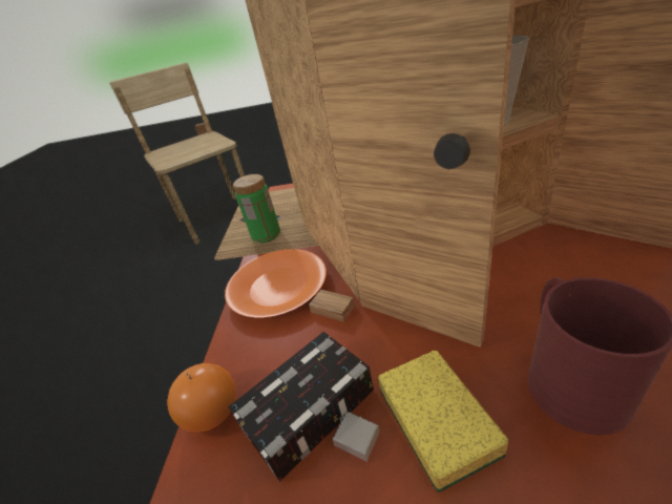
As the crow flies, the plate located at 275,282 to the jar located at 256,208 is 15.1 cm.
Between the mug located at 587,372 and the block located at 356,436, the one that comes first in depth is the mug.
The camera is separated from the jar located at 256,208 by 65.1 cm.
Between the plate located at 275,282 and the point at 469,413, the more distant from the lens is the plate located at 275,282.
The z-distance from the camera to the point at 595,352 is 27.5 cm.
